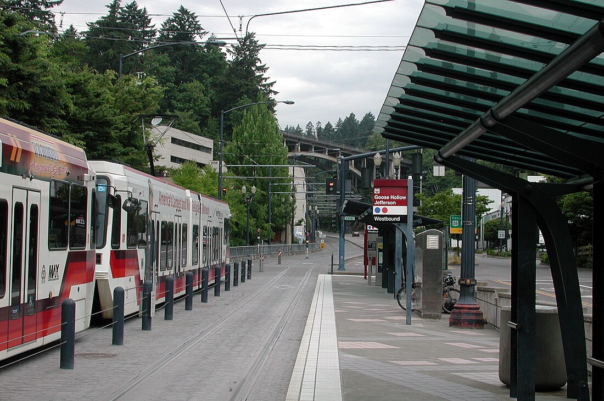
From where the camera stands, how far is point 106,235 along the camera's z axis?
14.9 meters

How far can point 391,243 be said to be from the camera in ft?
96.1

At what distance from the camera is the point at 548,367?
9.02 meters

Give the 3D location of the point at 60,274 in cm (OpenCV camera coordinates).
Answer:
(-371, 114, 1159)

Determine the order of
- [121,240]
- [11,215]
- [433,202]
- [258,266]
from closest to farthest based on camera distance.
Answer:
[11,215] < [121,240] < [258,266] < [433,202]

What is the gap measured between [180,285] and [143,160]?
598 inches

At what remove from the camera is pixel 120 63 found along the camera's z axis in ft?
106

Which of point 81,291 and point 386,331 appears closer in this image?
point 81,291

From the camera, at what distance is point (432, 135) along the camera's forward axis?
909cm

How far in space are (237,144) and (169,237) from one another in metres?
59.6

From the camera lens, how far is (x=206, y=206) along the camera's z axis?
27.1 metres

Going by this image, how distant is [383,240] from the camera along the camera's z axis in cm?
3073

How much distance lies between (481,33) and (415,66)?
1067 mm

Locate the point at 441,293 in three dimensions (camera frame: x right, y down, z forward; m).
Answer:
(3.54, 2.36, 19.23)

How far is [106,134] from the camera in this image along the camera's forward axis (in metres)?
31.6

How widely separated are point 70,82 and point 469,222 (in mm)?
18860

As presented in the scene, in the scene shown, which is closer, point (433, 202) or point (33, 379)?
point (33, 379)

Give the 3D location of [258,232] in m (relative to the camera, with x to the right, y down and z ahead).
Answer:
(-4.06, 2.94, 70.25)

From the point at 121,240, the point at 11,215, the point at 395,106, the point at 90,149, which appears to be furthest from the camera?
the point at 90,149

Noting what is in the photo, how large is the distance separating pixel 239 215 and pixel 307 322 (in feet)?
180

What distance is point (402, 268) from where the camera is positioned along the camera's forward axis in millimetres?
25109

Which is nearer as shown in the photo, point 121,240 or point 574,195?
point 121,240

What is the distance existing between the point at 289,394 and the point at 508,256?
74.4 metres
